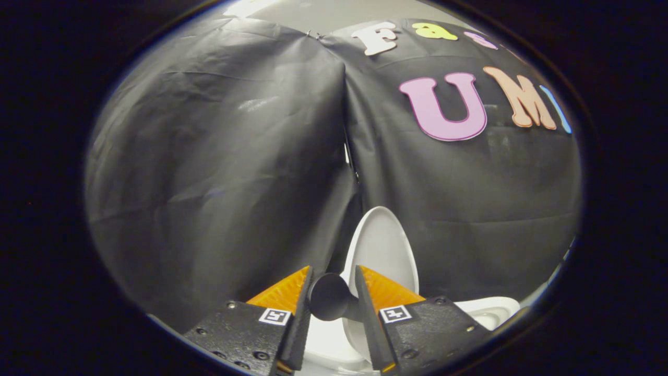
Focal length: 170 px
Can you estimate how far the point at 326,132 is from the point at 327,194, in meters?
approx. 0.212 meters
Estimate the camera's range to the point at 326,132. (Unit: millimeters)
approx. 481 millimeters
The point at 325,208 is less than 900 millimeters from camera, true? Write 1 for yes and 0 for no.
1
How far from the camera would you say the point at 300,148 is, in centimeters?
approx. 40.8 centimeters
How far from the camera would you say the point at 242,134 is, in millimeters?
approx. 312 millimeters
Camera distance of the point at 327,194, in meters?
approx. 0.471 meters
